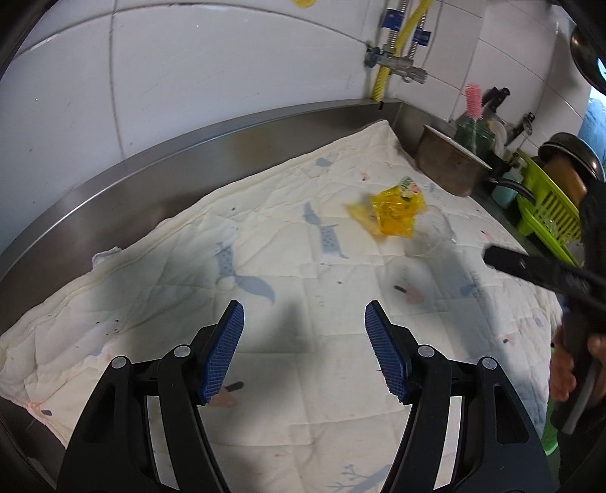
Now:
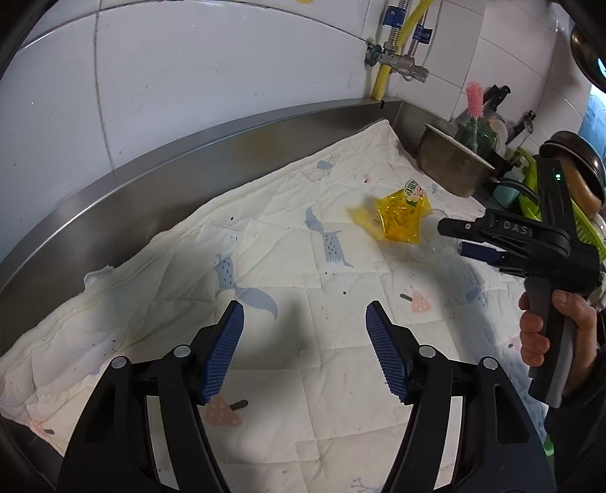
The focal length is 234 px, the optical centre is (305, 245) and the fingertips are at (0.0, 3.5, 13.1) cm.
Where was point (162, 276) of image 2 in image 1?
[166, 260]
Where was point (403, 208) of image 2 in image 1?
[398, 204]
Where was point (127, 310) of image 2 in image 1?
[131, 291]
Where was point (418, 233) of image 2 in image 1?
[413, 228]
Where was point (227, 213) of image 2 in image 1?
[229, 204]
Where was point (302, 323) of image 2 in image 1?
[298, 311]
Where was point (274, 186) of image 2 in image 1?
[274, 180]
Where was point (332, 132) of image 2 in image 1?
[331, 131]
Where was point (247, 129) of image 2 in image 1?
[249, 126]
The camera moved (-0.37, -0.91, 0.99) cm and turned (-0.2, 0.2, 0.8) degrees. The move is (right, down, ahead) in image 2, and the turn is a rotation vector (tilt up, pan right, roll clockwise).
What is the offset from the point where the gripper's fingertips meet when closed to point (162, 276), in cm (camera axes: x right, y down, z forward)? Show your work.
Same point in image 1: (166, 260)
Lens distortion: too large to triangulate
Depth by eye ≈ 13.3 cm
Right of the camera ≈ -9.4 cm
Down from the camera ≈ 2.0 cm
Offset = (right, down, depth) - fingertips = (-9.4, 2.0, 13.3) - (0.0, 3.5, 13.1) = (-9.4, -1.5, 0.2) cm
Between the fingers? no
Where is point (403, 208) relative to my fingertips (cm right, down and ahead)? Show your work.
Same point in image 1: (398, 204)
Lens distortion: small
Corrected for the turn = (398, 204) rotated by (0.2, -0.2, -0.8) degrees = (397, 202)
Disparity in x = 397 - 403 = -6 px, too small to triangulate
Depth by eye ≈ 23.2 cm
Right of the camera ≈ 10.5 cm
Down from the camera ≈ -3.9 cm
Offset = (right, down, depth) - fingertips = (10.5, -3.9, 23.2) - (0.0, 3.5, 13.1) = (10.5, -7.4, 10.1) cm
Between the fingers? no
